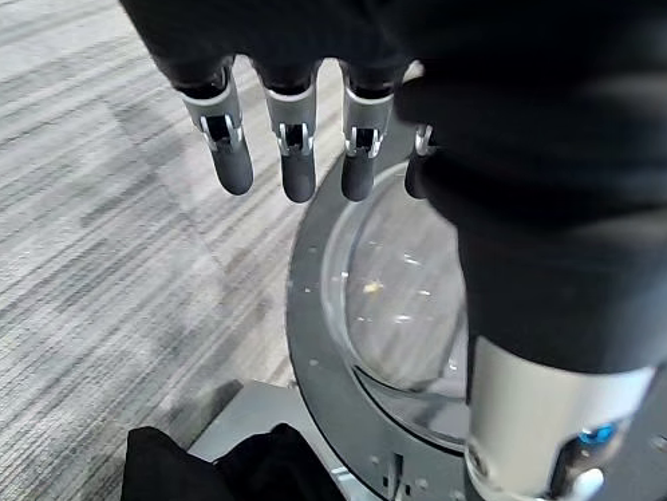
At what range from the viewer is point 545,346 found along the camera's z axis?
7.3cm

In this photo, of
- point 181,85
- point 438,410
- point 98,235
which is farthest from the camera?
point 98,235

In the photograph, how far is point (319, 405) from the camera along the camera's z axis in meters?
0.467

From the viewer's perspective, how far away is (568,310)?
0.217 feet

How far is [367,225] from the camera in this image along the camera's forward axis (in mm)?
459

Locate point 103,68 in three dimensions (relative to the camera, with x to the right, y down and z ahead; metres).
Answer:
(-0.309, -0.243, 0.599)

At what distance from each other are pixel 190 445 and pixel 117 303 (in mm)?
250

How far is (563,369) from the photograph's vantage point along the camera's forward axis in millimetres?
75

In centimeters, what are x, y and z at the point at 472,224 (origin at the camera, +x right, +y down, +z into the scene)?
(2.2, -0.4, 6.5)

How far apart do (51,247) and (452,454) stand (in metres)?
0.523

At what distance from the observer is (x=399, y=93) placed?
0.241 ft

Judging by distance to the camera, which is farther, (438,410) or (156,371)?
(156,371)

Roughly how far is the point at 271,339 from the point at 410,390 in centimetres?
42.3

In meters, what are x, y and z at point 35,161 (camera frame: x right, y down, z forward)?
(-0.360, -0.106, 0.531)

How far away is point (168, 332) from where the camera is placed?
2.080 feet

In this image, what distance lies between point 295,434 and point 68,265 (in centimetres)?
36.0

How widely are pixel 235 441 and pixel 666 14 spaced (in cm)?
64.6

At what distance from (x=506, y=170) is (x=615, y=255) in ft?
0.061

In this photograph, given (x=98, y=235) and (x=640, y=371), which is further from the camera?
(x=98, y=235)

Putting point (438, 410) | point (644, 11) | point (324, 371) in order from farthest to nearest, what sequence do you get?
point (324, 371)
point (438, 410)
point (644, 11)

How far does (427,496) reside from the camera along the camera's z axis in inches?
14.86

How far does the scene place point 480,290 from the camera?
0.075 m

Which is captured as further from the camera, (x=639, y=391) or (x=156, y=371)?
(x=156, y=371)
